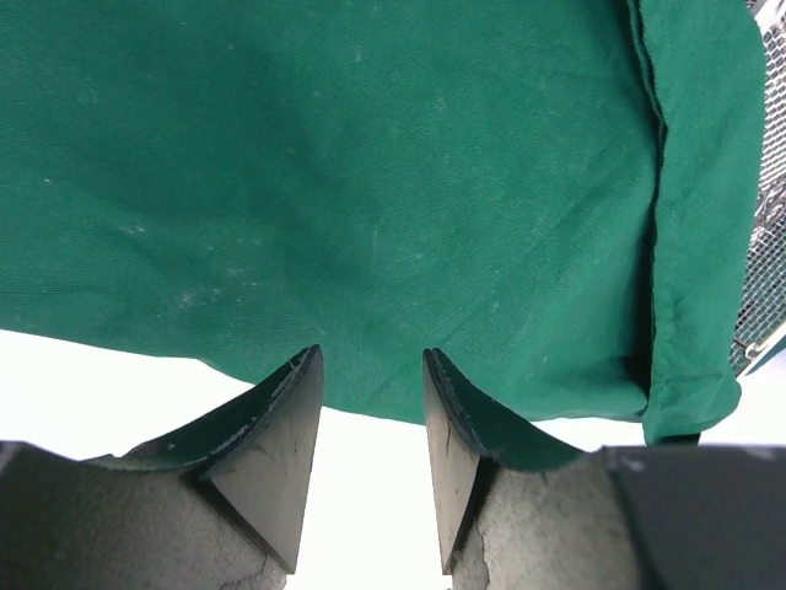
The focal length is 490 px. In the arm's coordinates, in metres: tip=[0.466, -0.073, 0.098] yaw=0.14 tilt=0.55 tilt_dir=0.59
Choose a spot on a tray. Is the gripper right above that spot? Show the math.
Tray: at (768, 234)
Going straight down, the gripper lands at: (311, 269)
Offset right in the picture ~ 0.411 m
Offset up in the picture ~ -0.101 m, ignoring height (the point only appears above the landing spot because of the viewpoint)
Picture right, in the arm's axes = (cos(yaw), sin(yaw)) = (cos(0.14), sin(0.14)) = (0.990, 0.140)
Picture up, in the arm's axes = (-sin(yaw), cos(yaw)) = (-0.140, 0.990)
Move = offset right * picture right + offset up * picture up = 0.411 * (0.990, 0.140) + (-0.101) * (-0.140, 0.990) = (0.421, -0.042) m
New position = tip + move = (0.466, -0.073) + (0.421, -0.042) = (0.887, -0.115) m
Length of the move = sqrt(0.421**2 + (-0.042)**2) = 0.423 m
Lined up (within 0.02 m)? 0.423 >= 0.02, so no
